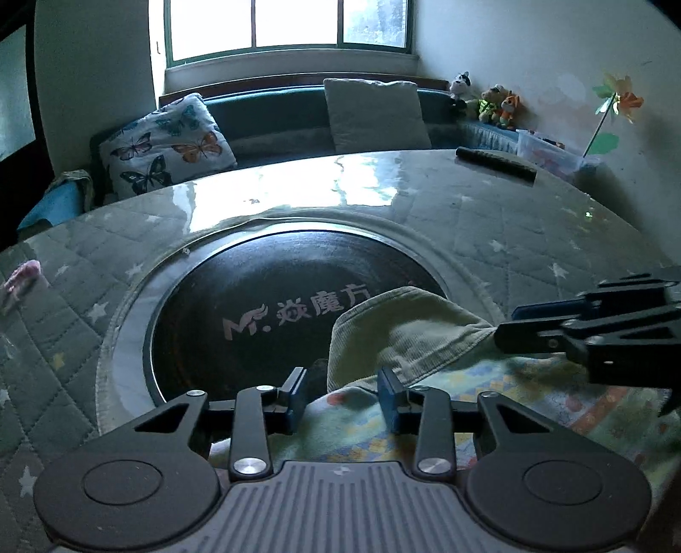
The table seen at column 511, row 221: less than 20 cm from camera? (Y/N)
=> N.
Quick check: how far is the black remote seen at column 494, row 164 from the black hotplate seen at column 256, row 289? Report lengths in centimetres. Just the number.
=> 51
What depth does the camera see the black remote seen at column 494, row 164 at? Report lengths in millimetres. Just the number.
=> 517
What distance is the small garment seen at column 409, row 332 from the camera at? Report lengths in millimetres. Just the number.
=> 192
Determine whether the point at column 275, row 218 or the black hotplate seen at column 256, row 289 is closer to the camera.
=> black hotplate seen at column 256, row 289
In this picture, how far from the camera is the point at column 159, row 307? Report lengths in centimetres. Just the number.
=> 23
